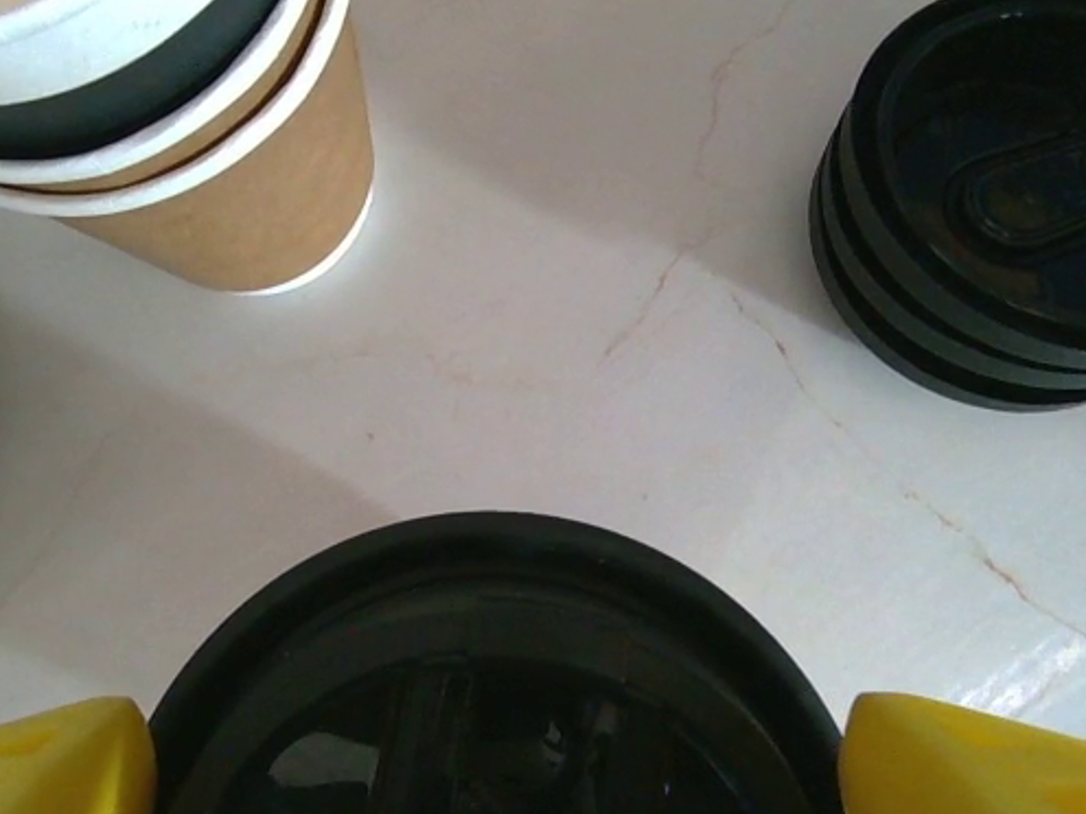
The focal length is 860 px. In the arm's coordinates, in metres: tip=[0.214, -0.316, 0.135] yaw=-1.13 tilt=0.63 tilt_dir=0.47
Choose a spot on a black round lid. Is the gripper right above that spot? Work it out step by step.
Black round lid: pixel (487, 729)
Going straight down, the gripper lands at: (495, 743)
Offset right in the image ≈ -0.001 m
Offset up in the image ≈ 0.003 m
Image right, in the arm's axes = (cos(yaw), sin(yaw)) = (cos(-1.13), sin(-1.13)) = (0.427, -0.904)
Image up, in the arm's axes = (-sin(yaw), cos(yaw)) = (0.904, 0.427)
Move = offset right × image right + offset up × image up = -0.001 × (0.427, -0.904) + 0.003 × (0.904, 0.427) = (0.002, 0.002) m
New position = tip + move = (0.214, -0.316) + (0.002, 0.002) = (0.216, -0.314) m
Length of the move = √(0.002² + 0.002²) = 0.003 m
Lined up (within 0.02 m)? 0.003 < 0.02, so yes
